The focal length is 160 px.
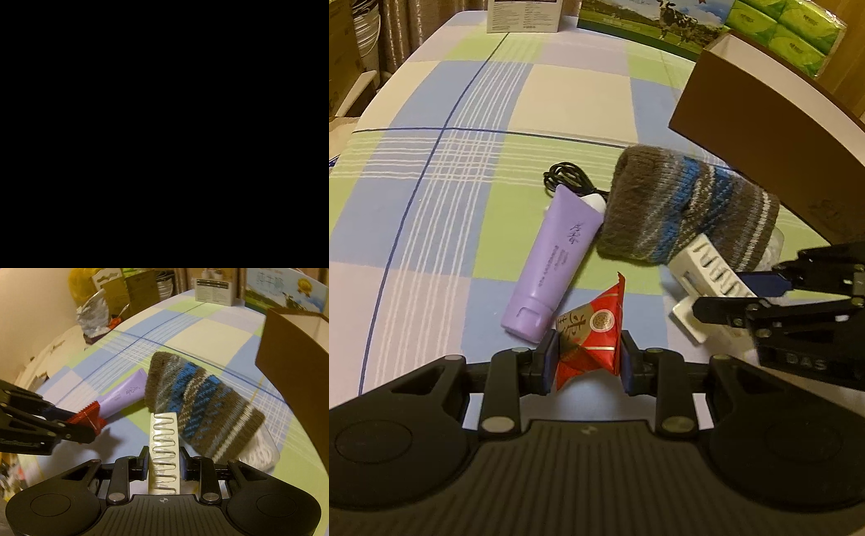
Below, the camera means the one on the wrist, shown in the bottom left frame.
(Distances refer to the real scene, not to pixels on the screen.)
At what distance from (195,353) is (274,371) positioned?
0.157 m

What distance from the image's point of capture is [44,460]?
203 mm

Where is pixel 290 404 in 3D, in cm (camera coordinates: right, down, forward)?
(20.5, 0.0, 20.4)

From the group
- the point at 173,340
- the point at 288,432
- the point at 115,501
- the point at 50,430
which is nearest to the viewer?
the point at 115,501

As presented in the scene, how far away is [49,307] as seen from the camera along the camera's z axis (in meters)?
1.055

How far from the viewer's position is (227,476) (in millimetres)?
80

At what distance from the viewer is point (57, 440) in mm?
110

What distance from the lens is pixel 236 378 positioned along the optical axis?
0.258 metres

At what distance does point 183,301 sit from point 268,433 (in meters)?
0.527

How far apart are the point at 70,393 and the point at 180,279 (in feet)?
5.014

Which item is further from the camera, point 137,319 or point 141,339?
point 137,319

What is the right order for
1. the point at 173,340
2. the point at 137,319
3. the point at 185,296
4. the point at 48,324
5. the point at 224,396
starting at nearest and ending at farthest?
the point at 224,396
the point at 173,340
the point at 137,319
the point at 185,296
the point at 48,324

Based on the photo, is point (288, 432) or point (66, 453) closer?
point (288, 432)

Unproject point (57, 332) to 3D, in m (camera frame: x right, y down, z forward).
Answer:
(-1.081, -0.721, 1.262)

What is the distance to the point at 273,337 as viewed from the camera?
19.4cm

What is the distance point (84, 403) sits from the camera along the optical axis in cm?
26.5

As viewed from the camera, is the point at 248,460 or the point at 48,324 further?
the point at 48,324

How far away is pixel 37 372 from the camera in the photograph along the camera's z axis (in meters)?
0.949

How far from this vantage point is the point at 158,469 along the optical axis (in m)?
0.114

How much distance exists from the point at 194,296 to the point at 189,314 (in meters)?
0.201

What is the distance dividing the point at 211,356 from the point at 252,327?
19.6 cm

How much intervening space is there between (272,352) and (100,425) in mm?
275

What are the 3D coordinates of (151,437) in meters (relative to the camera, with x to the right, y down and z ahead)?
(-0.011, 0.029, 0.134)
